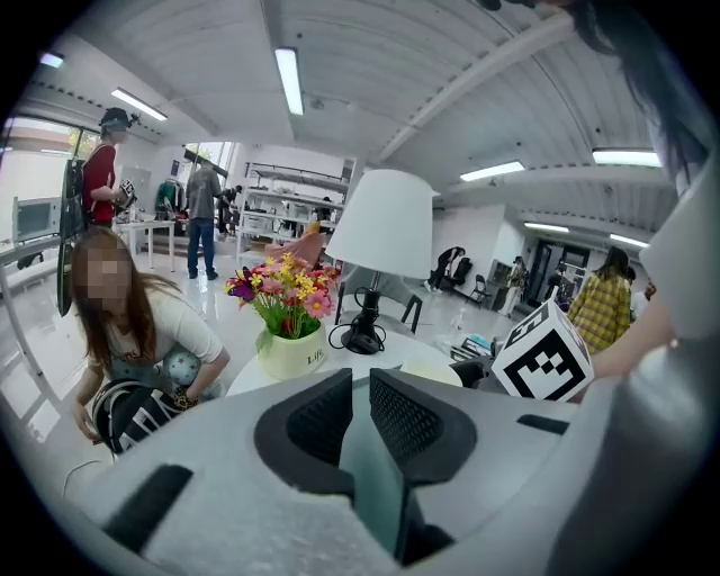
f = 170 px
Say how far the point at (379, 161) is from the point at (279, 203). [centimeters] About 237.9 cm apart.
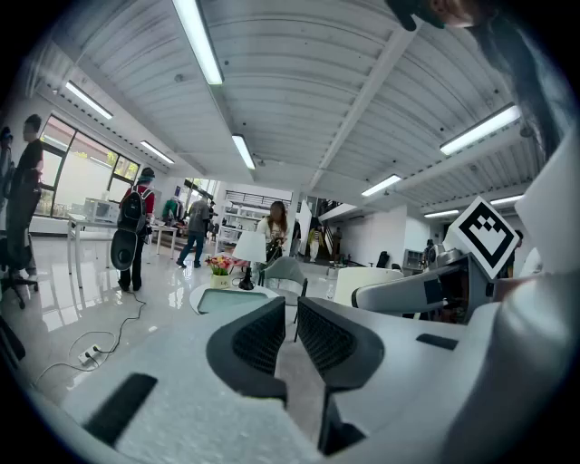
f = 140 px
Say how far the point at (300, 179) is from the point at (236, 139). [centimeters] About 244.1 cm apart.
